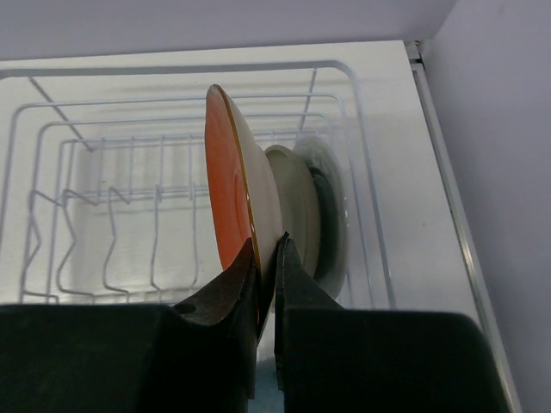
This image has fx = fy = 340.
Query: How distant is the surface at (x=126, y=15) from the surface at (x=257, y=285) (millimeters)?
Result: It's about 374mm.
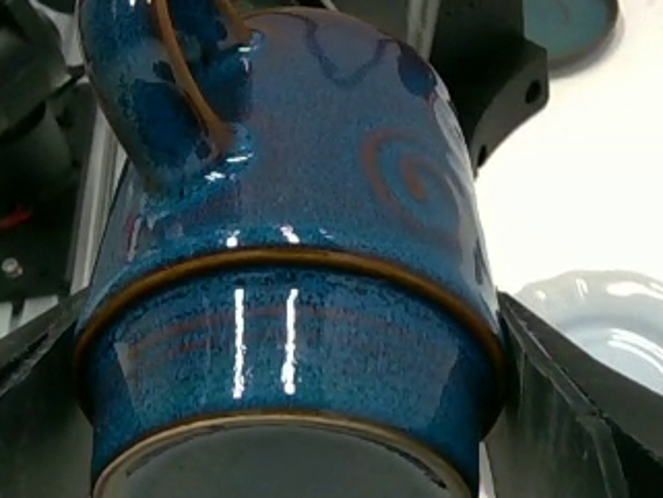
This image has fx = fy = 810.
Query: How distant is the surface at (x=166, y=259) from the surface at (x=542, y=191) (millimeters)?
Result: It's about 450mm.
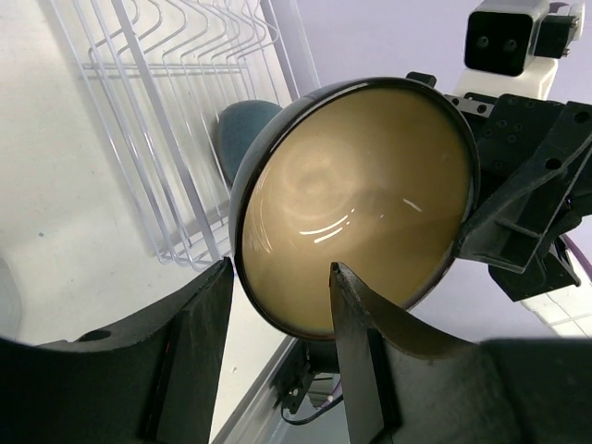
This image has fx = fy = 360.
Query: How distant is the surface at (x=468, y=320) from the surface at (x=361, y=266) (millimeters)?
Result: It's about 704mm.
